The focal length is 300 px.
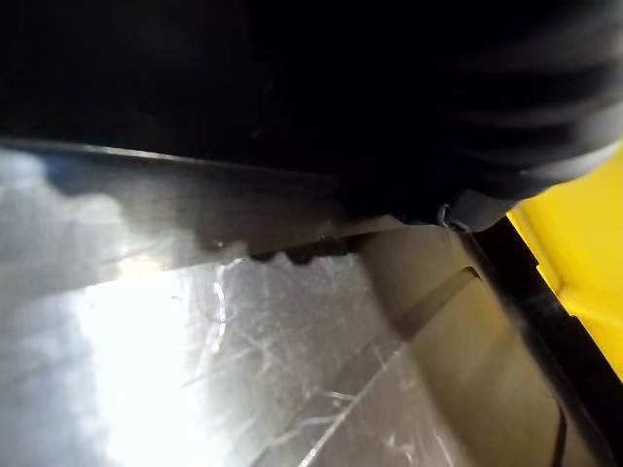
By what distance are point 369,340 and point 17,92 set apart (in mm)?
94

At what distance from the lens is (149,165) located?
6.6cm

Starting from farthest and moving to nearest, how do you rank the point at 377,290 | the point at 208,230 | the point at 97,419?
the point at 377,290 → the point at 208,230 → the point at 97,419

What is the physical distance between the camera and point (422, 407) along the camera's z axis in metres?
0.096

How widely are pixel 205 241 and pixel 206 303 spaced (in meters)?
0.014

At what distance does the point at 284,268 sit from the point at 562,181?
0.232 ft

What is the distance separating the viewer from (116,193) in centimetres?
6.0

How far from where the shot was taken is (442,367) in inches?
4.30

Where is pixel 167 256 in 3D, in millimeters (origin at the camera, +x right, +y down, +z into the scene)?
(-31, 1, 62)

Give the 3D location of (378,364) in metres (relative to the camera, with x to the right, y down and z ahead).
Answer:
(0.018, 0.033, 0.090)

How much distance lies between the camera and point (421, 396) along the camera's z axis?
0.096 meters

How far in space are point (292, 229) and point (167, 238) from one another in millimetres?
33

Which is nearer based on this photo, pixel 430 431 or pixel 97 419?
pixel 97 419

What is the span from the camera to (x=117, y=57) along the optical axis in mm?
62

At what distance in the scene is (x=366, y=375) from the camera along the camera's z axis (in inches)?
3.38

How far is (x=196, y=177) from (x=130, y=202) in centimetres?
1.6

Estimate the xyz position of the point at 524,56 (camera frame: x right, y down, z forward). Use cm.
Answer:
(3.6, -3.4, 5.3)

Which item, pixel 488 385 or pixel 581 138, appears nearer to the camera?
pixel 581 138

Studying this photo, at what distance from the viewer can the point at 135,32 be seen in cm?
6.3

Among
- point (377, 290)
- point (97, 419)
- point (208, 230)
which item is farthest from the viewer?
point (377, 290)

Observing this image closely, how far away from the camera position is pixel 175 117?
0.070m

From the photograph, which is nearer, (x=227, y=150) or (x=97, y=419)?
(x=97, y=419)
